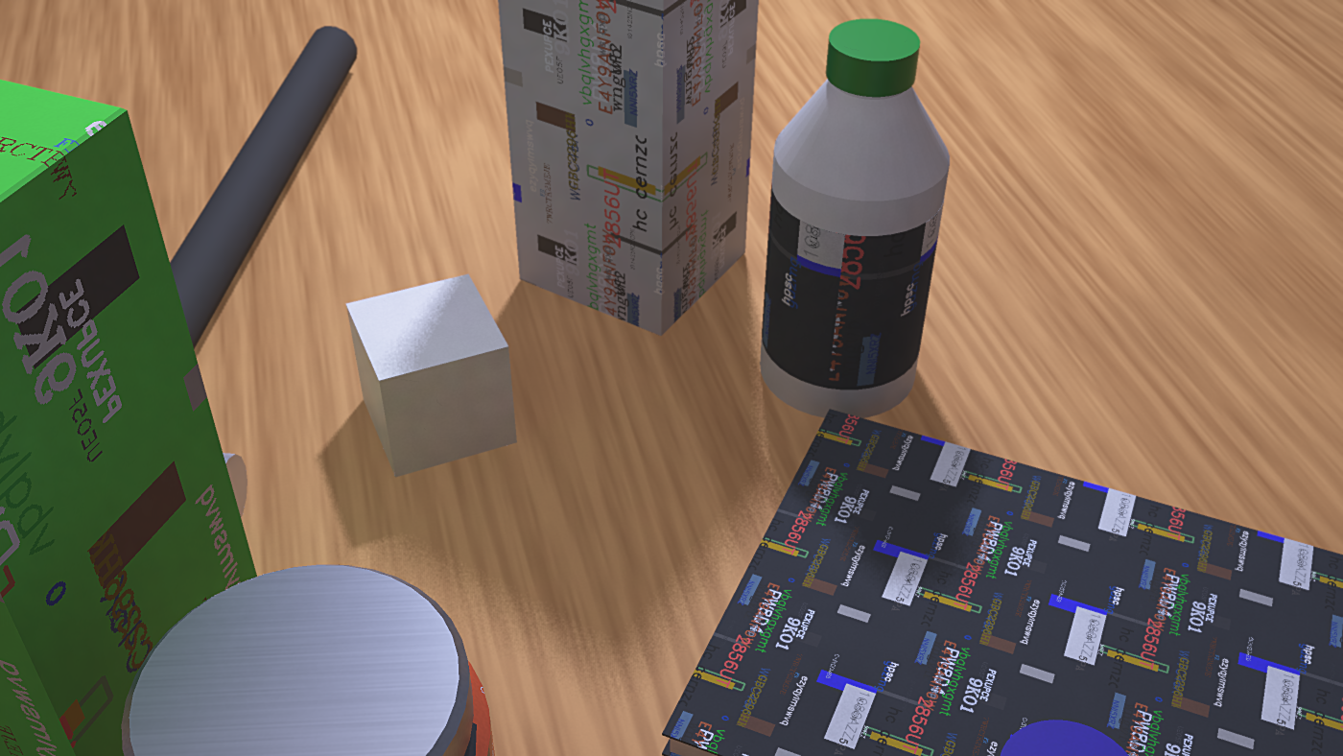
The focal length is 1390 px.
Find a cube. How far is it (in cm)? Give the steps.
Pixel: (434, 373)
Endpoints: (414, 286), (457, 459)
Size in pixels = sqrt((457 - 414)^2 + (459 - 286)^2) = 178 px
Actual size: about 6.5 cm
Depth = focal length * actual size / size in pixels = 1390 * 6.5 / 178 = 50.8 cm
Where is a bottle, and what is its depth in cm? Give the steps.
Pixel: (853, 229)
Endpoints: (842, 412), (871, 19)
Size in pixels = sqrt((871 - 842)^2 + (412 - 19)^2) = 394 px
Actual size: about 14.5 cm
Depth = focal length * actual size / size in pixels = 1390 * 14.5 / 394 = 51.2 cm
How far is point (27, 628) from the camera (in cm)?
31.3
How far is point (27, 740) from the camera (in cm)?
34.7
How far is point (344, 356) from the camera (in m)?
0.553
